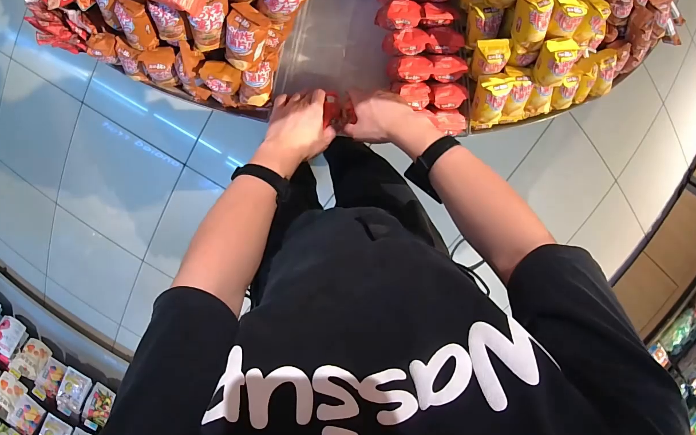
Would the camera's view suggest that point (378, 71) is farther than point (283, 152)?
Yes

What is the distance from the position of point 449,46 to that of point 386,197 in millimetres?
301

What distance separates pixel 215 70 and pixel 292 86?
0.270 m

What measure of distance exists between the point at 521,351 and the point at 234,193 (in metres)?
0.318

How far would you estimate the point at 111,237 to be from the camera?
1.529 metres

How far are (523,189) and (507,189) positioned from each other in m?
1.380

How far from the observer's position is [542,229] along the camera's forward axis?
0.337 m

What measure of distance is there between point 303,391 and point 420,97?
1.577 ft

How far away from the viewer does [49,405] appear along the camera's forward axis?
4.161ft

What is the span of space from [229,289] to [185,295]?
44 millimetres

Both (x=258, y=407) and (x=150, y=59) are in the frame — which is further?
(x=150, y=59)

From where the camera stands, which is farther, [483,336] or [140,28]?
[140,28]

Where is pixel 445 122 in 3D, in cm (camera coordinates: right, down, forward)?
(16.7, -16.0, 56.8)

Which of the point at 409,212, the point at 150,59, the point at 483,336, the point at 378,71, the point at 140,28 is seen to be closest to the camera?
the point at 483,336

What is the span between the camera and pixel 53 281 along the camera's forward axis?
1.618m

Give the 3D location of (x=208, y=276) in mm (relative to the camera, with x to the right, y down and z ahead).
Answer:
(-126, 54, 300)

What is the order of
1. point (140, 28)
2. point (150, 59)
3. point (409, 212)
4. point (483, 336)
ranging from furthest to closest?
point (409, 212) → point (150, 59) → point (140, 28) → point (483, 336)

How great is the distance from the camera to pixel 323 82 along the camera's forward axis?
0.700 m

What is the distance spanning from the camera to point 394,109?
47.7 cm

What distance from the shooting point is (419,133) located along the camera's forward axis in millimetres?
439

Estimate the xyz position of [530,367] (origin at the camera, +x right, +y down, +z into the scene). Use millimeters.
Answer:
(129, 102, 205)

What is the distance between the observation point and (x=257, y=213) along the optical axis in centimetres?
37.3

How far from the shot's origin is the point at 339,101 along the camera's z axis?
60.6cm
